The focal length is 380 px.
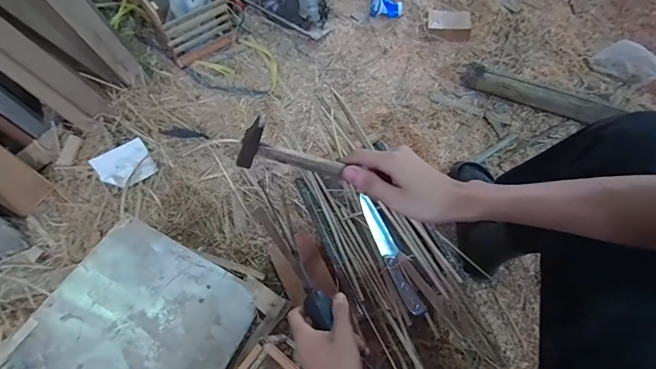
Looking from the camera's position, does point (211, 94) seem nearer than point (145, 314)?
No

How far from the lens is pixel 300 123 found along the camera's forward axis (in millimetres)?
1021

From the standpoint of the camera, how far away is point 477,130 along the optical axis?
0.967 m

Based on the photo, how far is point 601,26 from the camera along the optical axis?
103.2 cm

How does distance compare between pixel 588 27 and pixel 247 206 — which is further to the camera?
pixel 588 27

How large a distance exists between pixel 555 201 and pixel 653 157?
12.5cm

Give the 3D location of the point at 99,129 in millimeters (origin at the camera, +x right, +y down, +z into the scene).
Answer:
(-602, -145, 1012)

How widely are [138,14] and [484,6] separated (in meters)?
1.024

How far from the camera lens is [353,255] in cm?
61.1

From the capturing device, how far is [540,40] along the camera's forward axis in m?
1.049

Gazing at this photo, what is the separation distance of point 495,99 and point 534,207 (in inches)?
27.95

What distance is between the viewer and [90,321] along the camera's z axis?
0.637 metres

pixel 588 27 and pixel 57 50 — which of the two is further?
pixel 588 27

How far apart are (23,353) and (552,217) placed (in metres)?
0.756

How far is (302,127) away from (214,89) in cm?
28.5

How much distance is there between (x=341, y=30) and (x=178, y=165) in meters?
0.607

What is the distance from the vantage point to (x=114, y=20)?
118.7 cm

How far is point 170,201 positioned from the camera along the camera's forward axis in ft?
3.139

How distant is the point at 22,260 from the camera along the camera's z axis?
0.904 m

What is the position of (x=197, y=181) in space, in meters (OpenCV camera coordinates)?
(-0.328, -0.007, 0.967)

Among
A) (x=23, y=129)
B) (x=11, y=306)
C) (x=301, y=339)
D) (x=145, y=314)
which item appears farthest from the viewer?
(x=23, y=129)

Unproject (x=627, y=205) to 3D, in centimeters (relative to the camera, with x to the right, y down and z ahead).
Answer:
(27.5, 1.9, 35.2)

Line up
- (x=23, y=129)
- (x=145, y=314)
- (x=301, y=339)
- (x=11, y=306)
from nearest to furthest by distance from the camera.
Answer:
(x=301, y=339) → (x=145, y=314) → (x=11, y=306) → (x=23, y=129)
